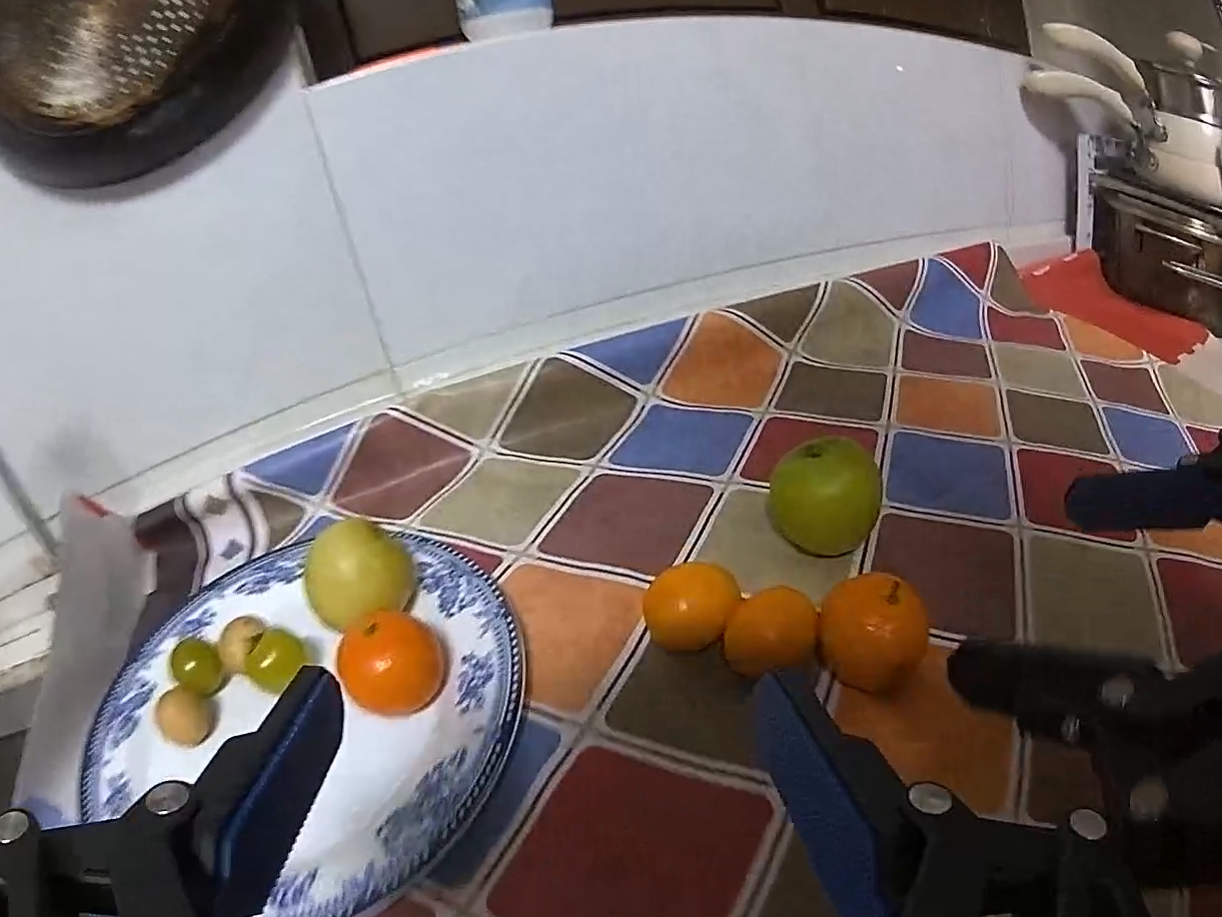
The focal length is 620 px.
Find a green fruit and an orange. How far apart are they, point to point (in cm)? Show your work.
Green fruit: pixel (823, 505), depth ≈ 22.5 cm
Orange: pixel (690, 600), depth ≈ 21.1 cm
Difference in the image plane ≈ 6.7 cm
Depth difference = 22.5 - 21.1 = 1.4 cm
Total distance = √(difference in the image plane² + depth difference²) = √(6.7² + 1.4²) = 6.8 cm
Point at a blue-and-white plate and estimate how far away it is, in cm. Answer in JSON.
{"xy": [405, 781], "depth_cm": 19.5}
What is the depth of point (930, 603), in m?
0.211
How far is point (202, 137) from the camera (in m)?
0.258
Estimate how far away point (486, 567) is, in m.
0.290
